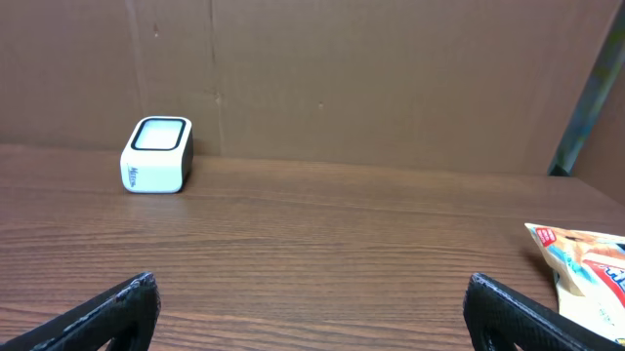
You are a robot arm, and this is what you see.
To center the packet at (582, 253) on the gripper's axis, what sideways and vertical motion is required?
right 29.6 centimetres / down 15.0 centimetres
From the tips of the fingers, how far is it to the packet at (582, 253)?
39.0 centimetres
